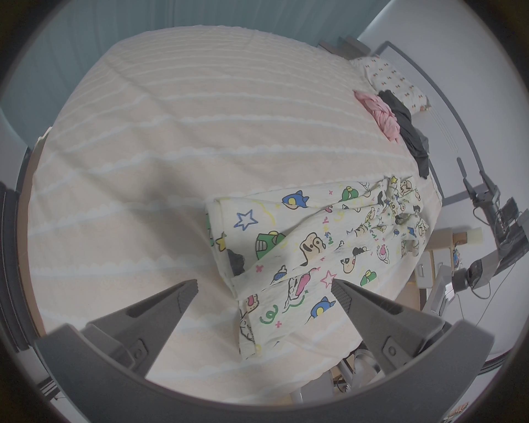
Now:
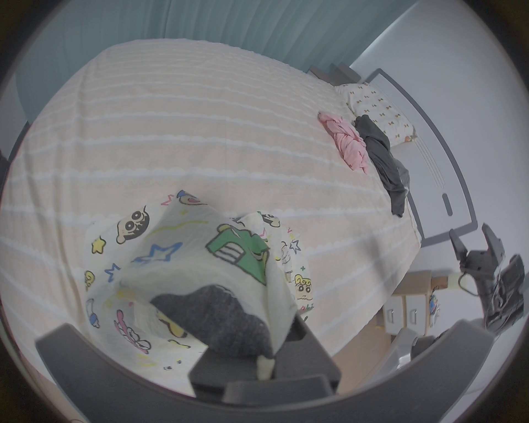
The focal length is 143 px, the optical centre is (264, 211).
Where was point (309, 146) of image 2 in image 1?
[363, 124]
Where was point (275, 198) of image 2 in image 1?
[363, 167]
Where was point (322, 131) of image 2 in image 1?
[363, 109]
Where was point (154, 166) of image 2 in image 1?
[285, 143]
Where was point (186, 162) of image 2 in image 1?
[306, 140]
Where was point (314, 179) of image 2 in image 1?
[375, 151]
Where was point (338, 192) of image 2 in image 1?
[389, 160]
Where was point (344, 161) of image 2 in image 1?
[384, 134]
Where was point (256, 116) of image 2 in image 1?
[324, 99]
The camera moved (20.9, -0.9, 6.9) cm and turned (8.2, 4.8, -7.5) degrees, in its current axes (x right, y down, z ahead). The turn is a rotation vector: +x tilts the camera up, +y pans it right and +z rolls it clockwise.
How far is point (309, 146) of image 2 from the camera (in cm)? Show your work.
Same point in image 1: (363, 124)
Lens distortion: too large to triangulate
Depth ~ 37.5 cm
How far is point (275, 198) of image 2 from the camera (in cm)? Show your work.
Same point in image 1: (363, 167)
Lens distortion: too large to triangulate
Depth ~ 26.4 cm
